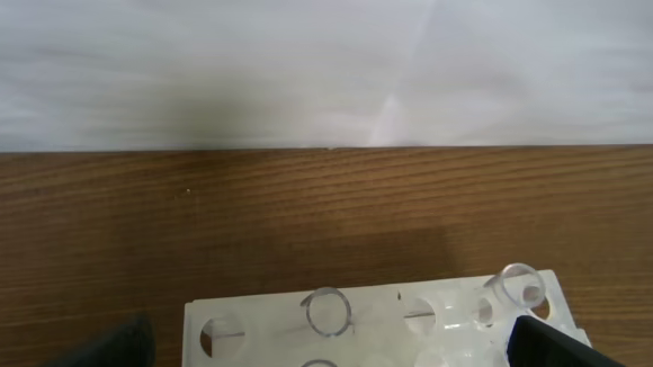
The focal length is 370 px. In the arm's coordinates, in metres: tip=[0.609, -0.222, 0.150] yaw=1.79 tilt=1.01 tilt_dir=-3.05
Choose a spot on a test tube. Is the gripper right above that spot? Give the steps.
Test tube: at (510, 293)
Going straight down, the gripper lands at: (306, 365)
Offset right in the picture ≈ 0.073 m
Offset up in the picture ≈ 0.027 m
Picture right, in the arm's axes = (cos(yaw), sin(yaw)) = (cos(1.79), sin(1.79)) = (-0.217, 0.976)
Picture up, in the arm's axes = (-sin(yaw), cos(yaw)) = (-0.976, -0.217)
Move = offset right × picture right + offset up × picture up = 0.073 × (-0.217, 0.976) + 0.027 × (-0.976, -0.217) = (-0.042, 0.065) m
Goal = tip + move = (0.609, -0.222) + (-0.042, 0.065) = (0.567, -0.157) m
Distance to move = √((-0.042)² + 0.065²) = 0.077 m
Lined up (within 0.02 m)? 0.077 ≥ 0.02, so no
